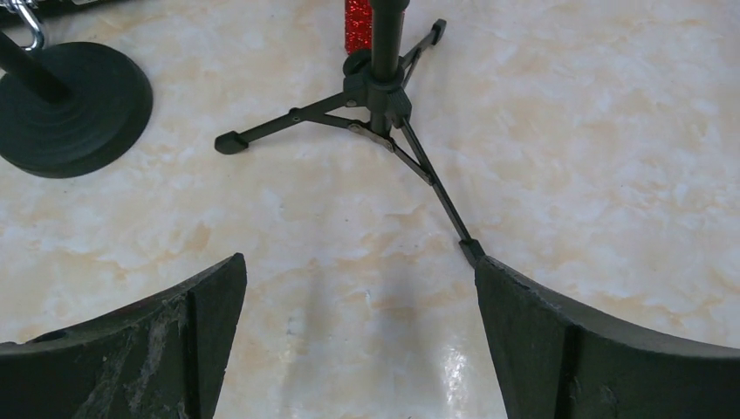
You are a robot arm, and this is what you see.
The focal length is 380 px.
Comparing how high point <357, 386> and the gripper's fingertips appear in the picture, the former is lower.
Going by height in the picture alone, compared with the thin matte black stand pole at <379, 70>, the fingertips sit lower.
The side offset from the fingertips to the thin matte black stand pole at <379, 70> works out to 1 centimetre to the right.
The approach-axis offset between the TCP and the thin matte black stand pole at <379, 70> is 10 centimetres.
